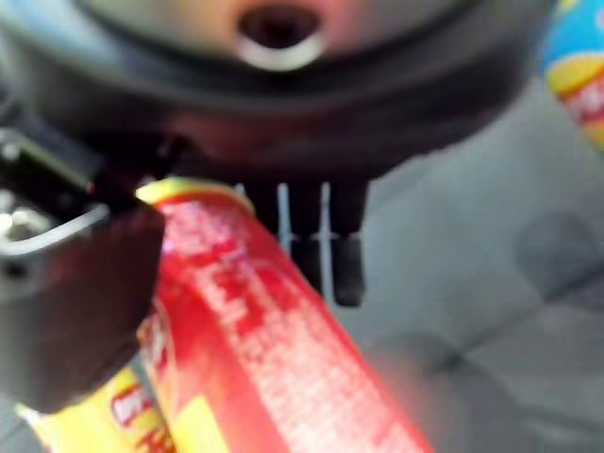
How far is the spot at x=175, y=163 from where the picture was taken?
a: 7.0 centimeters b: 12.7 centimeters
a
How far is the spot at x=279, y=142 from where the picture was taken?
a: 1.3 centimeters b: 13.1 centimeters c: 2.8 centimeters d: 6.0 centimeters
d
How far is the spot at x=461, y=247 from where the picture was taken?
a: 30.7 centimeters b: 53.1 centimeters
a
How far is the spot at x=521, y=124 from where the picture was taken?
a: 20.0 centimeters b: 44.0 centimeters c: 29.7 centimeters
c
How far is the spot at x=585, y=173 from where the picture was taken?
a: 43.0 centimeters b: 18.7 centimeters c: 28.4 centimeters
c
